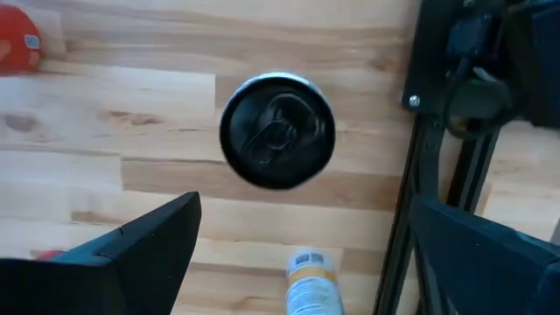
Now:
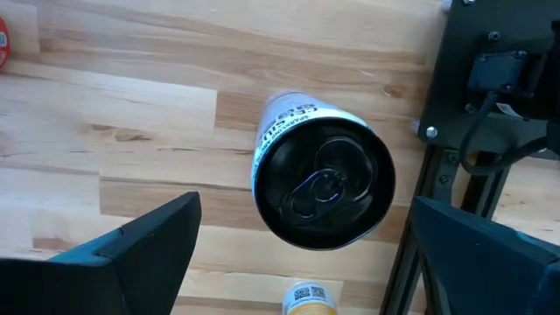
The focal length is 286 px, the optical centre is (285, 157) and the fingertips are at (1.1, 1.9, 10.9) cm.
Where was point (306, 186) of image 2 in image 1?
[260, 137]
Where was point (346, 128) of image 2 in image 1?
[290, 86]
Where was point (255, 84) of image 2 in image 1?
[249, 66]
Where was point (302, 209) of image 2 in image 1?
[260, 156]
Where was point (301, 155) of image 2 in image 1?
[256, 112]
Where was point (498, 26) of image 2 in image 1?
out of view
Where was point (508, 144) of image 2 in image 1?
[495, 108]
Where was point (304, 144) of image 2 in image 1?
[257, 103]
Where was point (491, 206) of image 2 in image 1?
[482, 171]
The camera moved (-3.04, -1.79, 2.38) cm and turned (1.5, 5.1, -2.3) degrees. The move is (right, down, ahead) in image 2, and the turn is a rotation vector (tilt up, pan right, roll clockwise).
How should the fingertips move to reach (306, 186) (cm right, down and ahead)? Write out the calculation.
Match in image 1: (260, 137)
Lens distortion: small
With the camera's turn undone = (260, 137) rotated by (-1.5, -5.1, 2.3) degrees = (235, 143)
Disparity in x = 235 - 306 = -71 px
Pixels from centre = 235 - 285 = -50 px
Depth = (focal length * move right - pixels from centre * move ahead) / disparity = (286 * (-3.04) - (-50) * 2.38) / (-71) = (-869.44 - (-119)) / (-71) = -750.44 / (-71) = 10.6 cm
Right of the camera = (x - centre x) * depth / focal length = (306 - 285) * 10.6 / 286 = 0.8 cm
Down from the camera = (y - centre y) * depth / focal length = (186 - 157) * 10.6 / 286 = 1.1 cm
From the fingertips = (right, down, depth) - fingertips = (0.8, 1.1, 10.6) - (1.1, 1.9, 10.9) = (-0.3, -0.8, -0.3) cm
Would closing now pinch that exact spot? yes
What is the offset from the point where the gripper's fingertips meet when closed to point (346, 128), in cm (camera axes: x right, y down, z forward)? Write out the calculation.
Match in image 1: (290, 86)
Lens distortion: small
With the camera's turn undone = (290, 86) rotated by (-1.5, -5.1, 2.3) degrees = (267, 94)
Disparity in x = 267 - 346 = -79 px
Pixels from centre = 267 - 285 = -18 px
Depth = (focal length * move right - pixels from centre * move ahead) / disparity = (286 * (-3.04) - (-18) * 2.38) / (-79) = (-869.44 - (-42.84)) / (-79) = -826.6 / (-79) = 10.5 cm
Right of the camera = (x - centre x) * depth / focal length = (346 - 285) * 10.5 / 286 = 2.2 cm
Down from the camera = (y - centre y) * depth / focal length = (128 - 157) * 10.5 / 286 = -1.1 cm
From the fingertips = (right, down, depth) - fingertips = (2.2, -1.1, 10.5) - (1.1, 1.9, 10.9) = (1.1, -3.0, -0.4) cm
Would closing now pinch that exact spot? no
